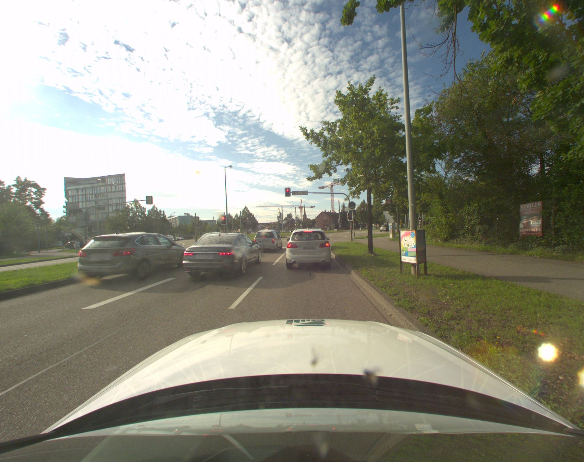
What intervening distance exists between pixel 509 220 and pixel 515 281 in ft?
18.9

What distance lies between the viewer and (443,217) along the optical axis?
1323cm

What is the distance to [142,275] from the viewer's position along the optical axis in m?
8.17

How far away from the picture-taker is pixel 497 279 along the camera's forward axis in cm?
519

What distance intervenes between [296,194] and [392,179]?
1593 centimetres

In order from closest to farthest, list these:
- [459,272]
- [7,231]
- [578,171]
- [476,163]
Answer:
[459,272]
[578,171]
[476,163]
[7,231]

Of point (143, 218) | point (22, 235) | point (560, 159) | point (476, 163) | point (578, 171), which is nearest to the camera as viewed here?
point (560, 159)

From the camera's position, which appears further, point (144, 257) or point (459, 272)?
point (144, 257)

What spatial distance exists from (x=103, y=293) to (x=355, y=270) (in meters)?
7.05

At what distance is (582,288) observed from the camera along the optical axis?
4.22 metres

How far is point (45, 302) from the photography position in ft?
19.4

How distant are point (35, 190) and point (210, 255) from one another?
73.6 meters

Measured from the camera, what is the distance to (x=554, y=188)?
7.35 metres

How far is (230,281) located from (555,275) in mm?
8184

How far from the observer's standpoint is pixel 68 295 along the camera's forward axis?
636cm

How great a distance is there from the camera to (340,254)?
39.4 ft

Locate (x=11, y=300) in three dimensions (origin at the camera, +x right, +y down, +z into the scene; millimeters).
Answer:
(-6802, 1653, 6152)

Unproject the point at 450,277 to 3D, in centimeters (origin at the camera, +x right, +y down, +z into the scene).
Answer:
(396, 115, 579)

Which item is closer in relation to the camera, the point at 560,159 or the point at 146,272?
the point at 560,159

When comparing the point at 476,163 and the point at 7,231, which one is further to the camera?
the point at 7,231

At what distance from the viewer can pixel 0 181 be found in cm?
5385

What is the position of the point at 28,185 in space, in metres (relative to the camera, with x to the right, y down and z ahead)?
(-56.72, -9.69, 54.24)

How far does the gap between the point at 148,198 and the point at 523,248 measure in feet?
106
